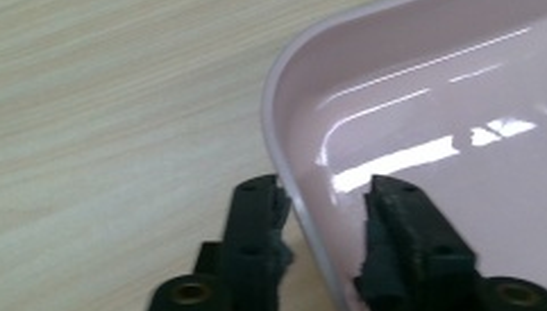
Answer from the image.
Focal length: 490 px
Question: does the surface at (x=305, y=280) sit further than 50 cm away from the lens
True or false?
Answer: False.

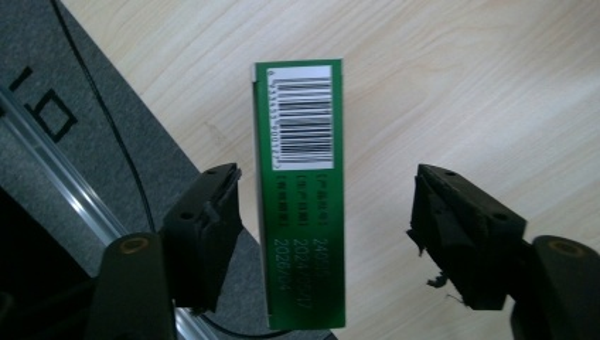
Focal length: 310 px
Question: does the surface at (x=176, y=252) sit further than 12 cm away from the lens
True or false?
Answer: False.

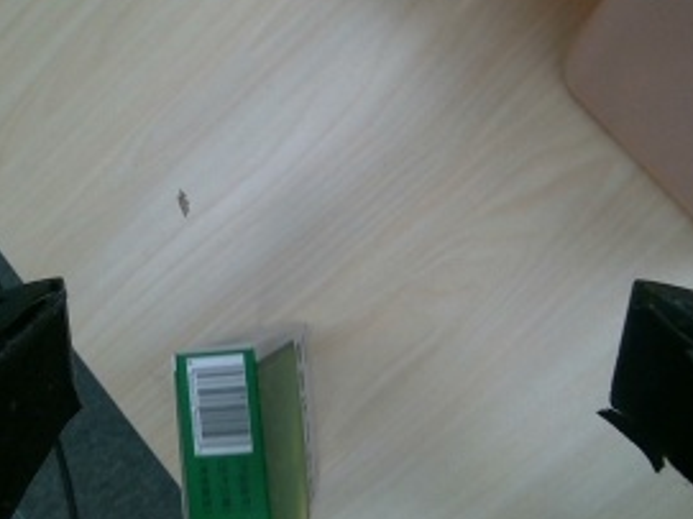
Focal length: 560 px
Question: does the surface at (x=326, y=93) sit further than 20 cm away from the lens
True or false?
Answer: True.

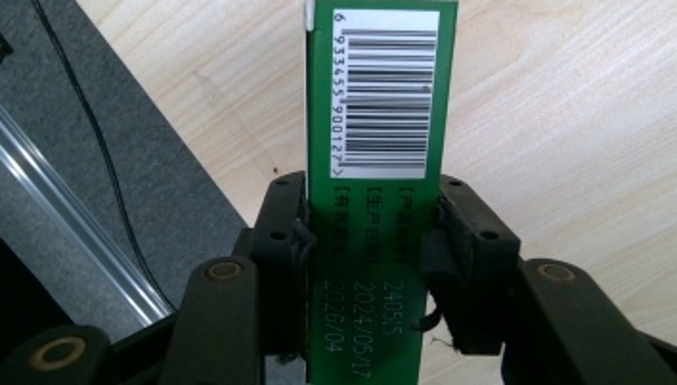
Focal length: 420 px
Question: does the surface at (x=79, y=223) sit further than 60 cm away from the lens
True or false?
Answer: True.

